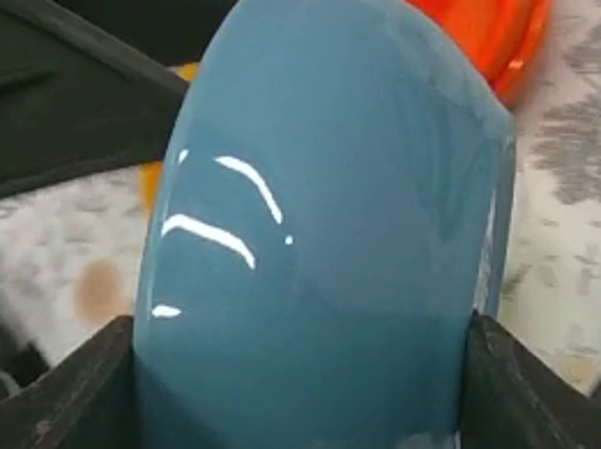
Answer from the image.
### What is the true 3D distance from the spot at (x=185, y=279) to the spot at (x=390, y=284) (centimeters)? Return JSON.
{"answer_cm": 2.9}

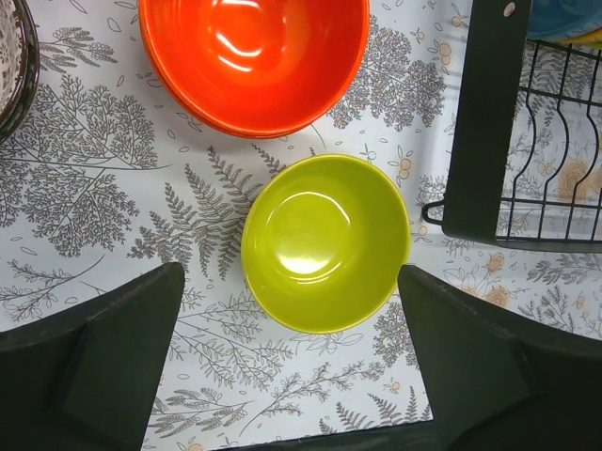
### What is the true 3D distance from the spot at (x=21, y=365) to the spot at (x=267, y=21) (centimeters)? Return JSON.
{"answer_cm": 20.4}

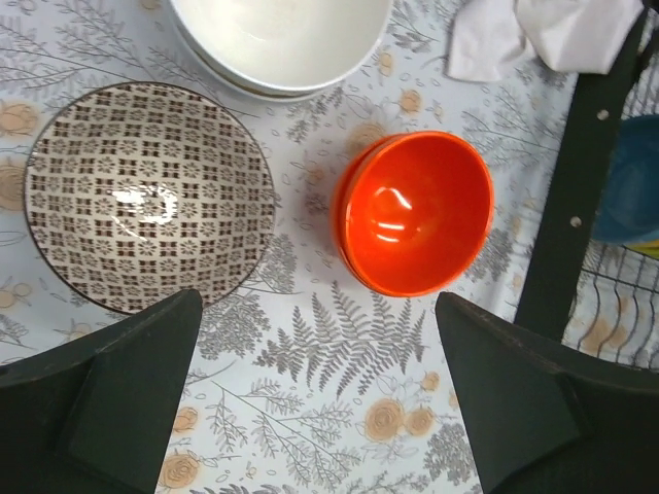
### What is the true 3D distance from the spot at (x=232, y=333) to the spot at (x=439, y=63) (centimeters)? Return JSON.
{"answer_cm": 27.8}

